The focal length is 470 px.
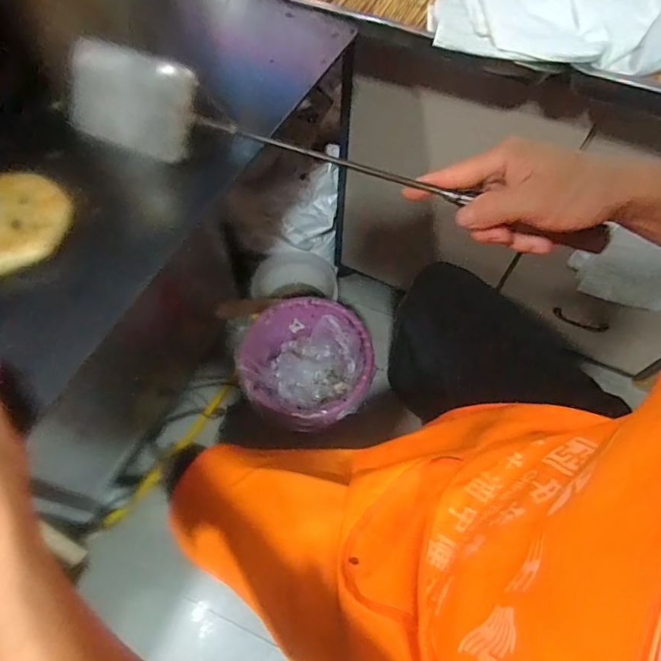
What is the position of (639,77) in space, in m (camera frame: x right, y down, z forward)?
(0.344, -0.281, 0.543)

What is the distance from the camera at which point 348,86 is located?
0.828 meters

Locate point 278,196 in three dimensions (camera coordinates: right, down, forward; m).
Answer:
(-0.121, -0.306, 1.084)

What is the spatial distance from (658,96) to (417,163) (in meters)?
0.411

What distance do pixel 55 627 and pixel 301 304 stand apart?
0.799 m

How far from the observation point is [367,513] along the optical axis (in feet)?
1.697

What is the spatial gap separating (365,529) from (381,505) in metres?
0.032

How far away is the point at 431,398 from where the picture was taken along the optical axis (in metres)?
1.168

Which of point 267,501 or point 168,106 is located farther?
point 267,501

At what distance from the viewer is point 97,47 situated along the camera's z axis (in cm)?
38.1

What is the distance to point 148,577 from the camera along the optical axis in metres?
0.977

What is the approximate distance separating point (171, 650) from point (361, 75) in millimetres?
1139

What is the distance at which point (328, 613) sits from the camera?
45.5 centimetres

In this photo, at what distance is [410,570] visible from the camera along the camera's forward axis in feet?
1.518

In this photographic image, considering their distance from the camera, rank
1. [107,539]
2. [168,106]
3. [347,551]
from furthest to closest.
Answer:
[107,539] → [347,551] → [168,106]

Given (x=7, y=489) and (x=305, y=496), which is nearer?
(x=7, y=489)

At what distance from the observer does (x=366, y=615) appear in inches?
17.24

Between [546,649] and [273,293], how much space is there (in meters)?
1.058

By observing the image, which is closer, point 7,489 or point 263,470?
point 7,489

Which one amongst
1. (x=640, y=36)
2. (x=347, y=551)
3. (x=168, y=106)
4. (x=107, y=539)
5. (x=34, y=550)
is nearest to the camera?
(x=34, y=550)

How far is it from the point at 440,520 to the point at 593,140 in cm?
61.3

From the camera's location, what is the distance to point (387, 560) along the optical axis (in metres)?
0.472

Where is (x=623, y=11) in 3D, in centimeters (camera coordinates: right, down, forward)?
(33.4, -36.4, 55.7)
